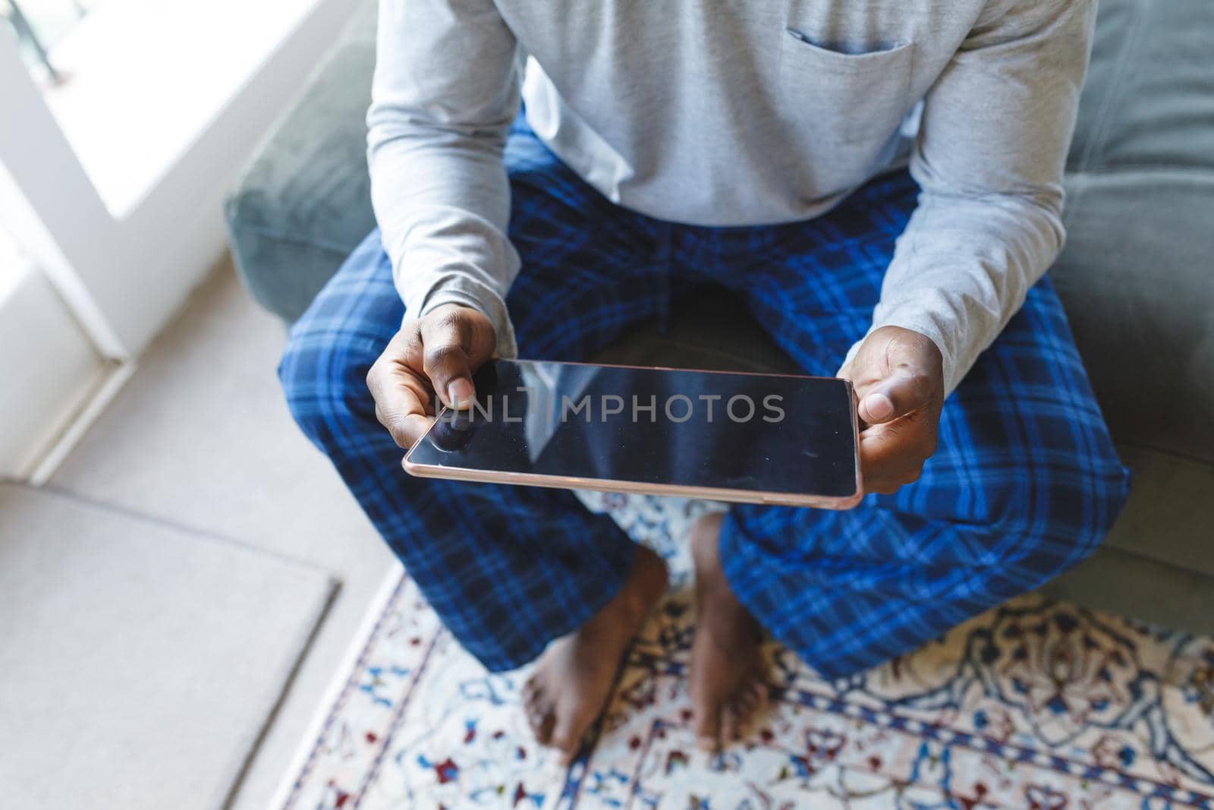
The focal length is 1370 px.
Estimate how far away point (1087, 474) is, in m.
0.841
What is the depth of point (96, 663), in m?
1.076
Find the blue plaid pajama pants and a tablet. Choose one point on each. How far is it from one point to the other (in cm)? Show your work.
Blue plaid pajama pants: pixel (771, 555), depth ≈ 99.7 cm
Tablet: pixel (652, 433), depth ≈ 76.1 cm
Difference across the image ≈ 13.3 cm
Depth difference = 99.7 - 76.1 = 23.6 cm
Total distance = sqrt(difference across the image^2 + depth difference^2) = sqrt(13.3^2 + 23.6^2) = 27.1 cm
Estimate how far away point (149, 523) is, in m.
1.171
